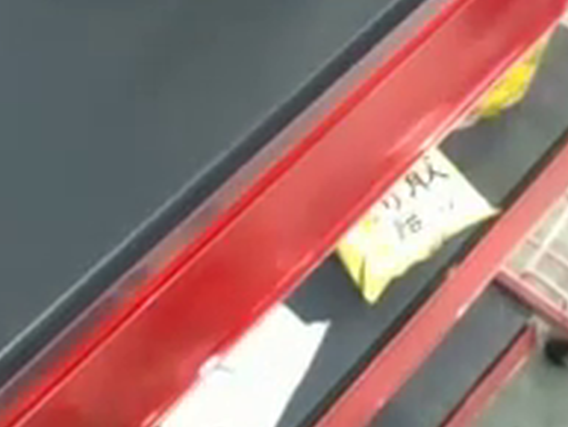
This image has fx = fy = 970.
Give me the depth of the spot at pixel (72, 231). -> 25.0cm
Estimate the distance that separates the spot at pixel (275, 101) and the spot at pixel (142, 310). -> 7.3cm
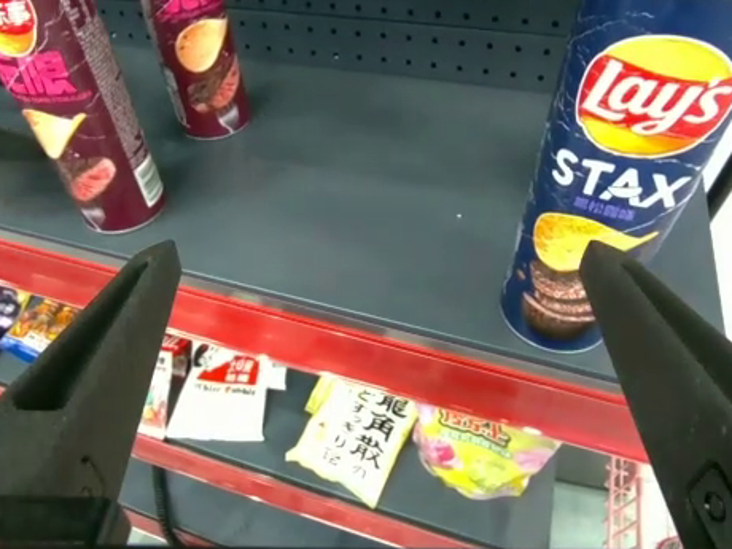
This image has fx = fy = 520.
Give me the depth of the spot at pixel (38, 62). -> 28.0cm
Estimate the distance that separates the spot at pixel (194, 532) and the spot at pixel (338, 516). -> 49.4cm
